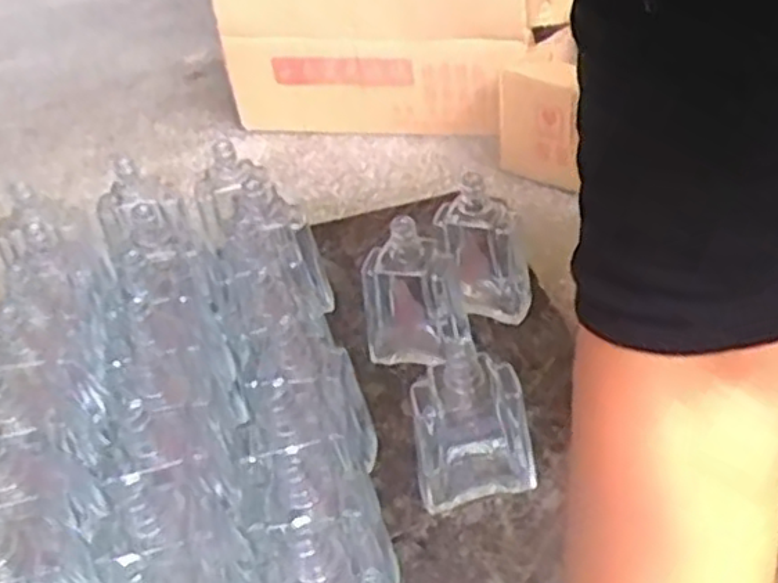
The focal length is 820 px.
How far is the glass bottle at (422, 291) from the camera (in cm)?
87.7
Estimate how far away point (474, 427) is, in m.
0.713
